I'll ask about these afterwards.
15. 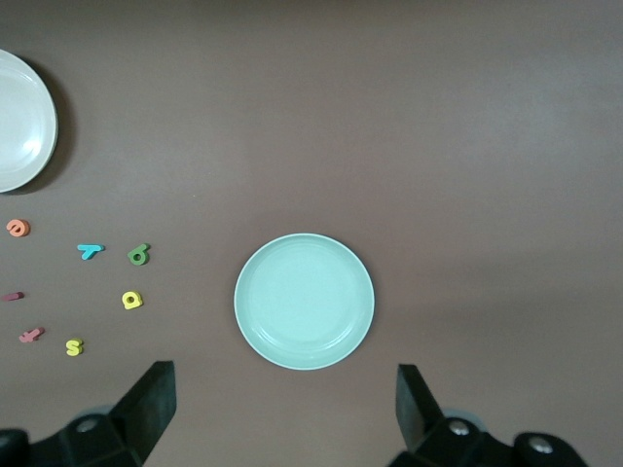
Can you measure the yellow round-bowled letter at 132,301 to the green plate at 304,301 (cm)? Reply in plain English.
25.9 cm
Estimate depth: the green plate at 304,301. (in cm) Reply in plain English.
The camera is 55.3 cm from the green plate at 304,301.
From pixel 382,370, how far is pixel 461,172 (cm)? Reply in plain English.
Around 31.4 cm, point to point.
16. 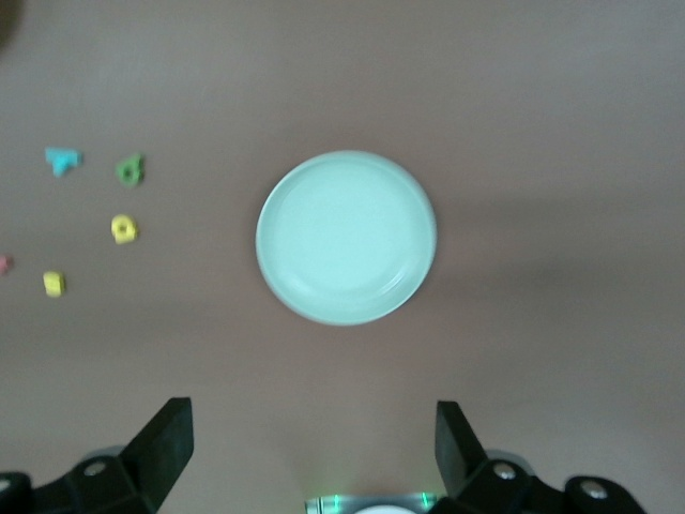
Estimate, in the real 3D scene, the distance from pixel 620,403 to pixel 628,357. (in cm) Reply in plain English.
I get 7.2 cm.
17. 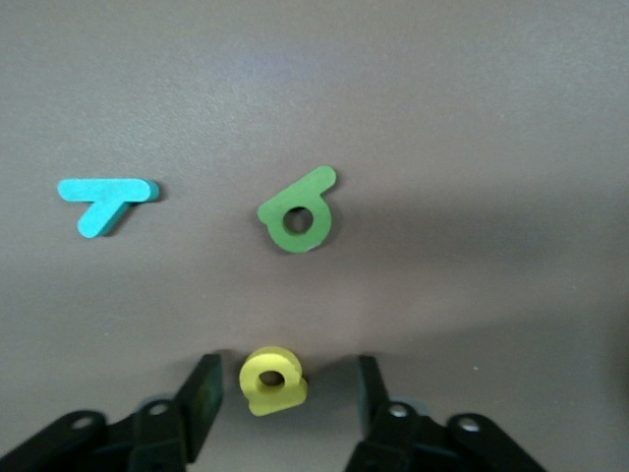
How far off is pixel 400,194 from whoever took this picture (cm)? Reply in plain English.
Around 14.7 cm.
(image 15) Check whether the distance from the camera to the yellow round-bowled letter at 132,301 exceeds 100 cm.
no
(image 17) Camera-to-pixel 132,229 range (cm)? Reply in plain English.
Depth: 15.2 cm.
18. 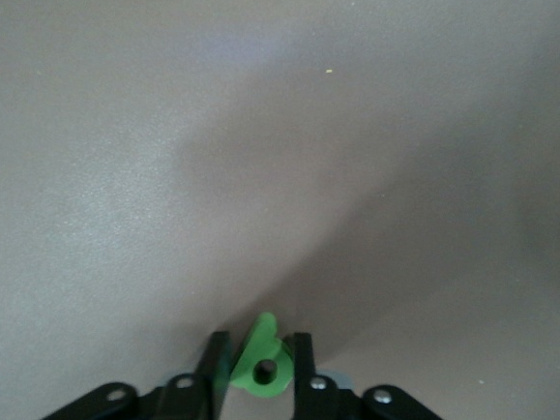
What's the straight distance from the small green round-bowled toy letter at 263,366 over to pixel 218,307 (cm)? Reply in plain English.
Roughly 3.3 cm in a straight line.
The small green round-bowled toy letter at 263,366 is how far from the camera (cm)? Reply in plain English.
Maybe 16.2 cm.
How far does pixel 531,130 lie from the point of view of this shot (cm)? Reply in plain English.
Looks like 15.6 cm.
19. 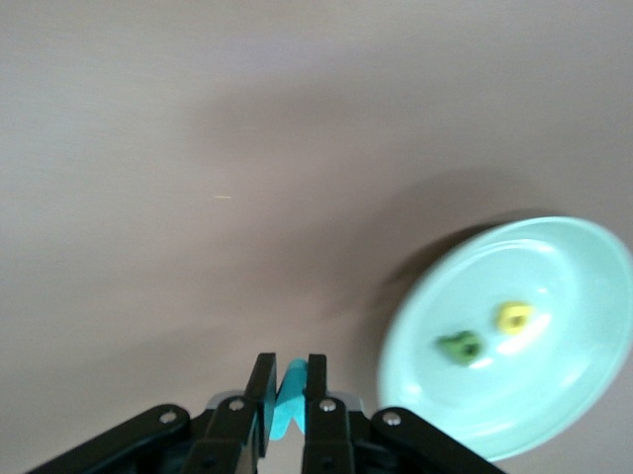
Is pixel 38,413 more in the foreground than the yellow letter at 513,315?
yes
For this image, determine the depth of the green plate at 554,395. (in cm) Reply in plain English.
The green plate at 554,395 sits about 30.8 cm away.
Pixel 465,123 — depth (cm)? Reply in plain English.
23.1 cm, roughly.
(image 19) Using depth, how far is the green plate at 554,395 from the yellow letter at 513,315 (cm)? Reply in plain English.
About 9.1 cm, straight-line.
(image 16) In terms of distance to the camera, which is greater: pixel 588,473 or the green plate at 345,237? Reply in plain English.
Pixel 588,473 is the more distant one.
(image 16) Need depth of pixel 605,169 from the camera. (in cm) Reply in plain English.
It's about 46.1 cm away.
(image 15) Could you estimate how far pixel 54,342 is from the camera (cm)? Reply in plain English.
57.4 cm, roughly.
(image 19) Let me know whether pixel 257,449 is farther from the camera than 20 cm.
no
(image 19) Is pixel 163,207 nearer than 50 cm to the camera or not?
yes
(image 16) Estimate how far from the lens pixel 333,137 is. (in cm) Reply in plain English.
45.1 cm from the camera.
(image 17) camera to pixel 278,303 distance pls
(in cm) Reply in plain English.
I'd estimate 15.4 cm.
